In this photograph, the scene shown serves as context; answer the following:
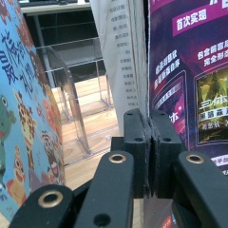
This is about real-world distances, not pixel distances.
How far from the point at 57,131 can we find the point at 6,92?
0.16 metres

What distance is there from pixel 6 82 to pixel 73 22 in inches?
71.38

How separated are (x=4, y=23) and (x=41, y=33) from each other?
1.61 metres

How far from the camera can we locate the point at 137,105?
0.12 meters

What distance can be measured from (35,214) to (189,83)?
0.12 meters

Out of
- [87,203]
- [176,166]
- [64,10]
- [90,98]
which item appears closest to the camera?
[87,203]

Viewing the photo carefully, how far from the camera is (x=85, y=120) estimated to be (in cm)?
36.6

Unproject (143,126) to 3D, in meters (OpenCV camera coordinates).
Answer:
(0.014, 0.006, 0.096)

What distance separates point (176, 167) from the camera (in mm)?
73

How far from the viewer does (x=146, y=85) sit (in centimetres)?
9.9

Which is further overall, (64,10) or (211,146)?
(64,10)

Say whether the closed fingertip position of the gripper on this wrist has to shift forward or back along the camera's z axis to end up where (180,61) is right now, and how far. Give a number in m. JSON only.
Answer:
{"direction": "forward", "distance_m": 0.023}

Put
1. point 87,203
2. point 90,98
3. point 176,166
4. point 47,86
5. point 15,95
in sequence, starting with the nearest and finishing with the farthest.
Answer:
1. point 87,203
2. point 176,166
3. point 15,95
4. point 47,86
5. point 90,98

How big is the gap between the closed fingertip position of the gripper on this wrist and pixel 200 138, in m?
0.06

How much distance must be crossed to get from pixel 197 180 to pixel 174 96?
92 millimetres

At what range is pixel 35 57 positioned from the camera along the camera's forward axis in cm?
30.8

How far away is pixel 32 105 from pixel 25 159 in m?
0.08

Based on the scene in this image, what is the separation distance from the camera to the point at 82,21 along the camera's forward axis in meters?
1.81

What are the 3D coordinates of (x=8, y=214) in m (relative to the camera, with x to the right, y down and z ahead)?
(-0.058, 0.056, 0.117)

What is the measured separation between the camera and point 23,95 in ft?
0.63

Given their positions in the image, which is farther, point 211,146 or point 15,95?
point 15,95

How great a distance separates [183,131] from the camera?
0.15 meters

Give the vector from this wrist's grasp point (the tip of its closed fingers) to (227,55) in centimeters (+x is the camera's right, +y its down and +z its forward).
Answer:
(5.8, -4.6, 1.6)

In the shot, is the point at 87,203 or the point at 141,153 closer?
the point at 87,203

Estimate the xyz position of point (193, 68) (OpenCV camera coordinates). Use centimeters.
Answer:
(5.4, -3.1, 13.6)

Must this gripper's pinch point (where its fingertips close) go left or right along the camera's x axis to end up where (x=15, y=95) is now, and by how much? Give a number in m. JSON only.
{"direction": "left", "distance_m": 0.095}

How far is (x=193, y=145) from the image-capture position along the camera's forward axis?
15.0cm
